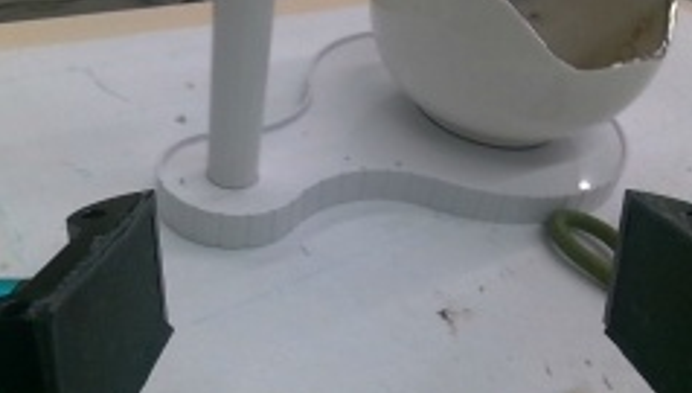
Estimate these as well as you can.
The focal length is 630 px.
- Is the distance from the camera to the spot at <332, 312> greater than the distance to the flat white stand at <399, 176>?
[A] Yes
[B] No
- B
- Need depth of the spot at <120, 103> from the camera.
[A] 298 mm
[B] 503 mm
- A
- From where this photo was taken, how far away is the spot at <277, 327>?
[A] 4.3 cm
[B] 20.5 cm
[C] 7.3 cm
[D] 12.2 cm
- B
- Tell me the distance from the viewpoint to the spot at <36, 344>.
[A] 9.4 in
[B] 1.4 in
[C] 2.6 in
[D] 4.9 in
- C
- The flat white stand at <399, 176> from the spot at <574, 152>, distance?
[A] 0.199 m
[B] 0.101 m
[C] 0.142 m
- B
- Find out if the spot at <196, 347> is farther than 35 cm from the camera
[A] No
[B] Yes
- A
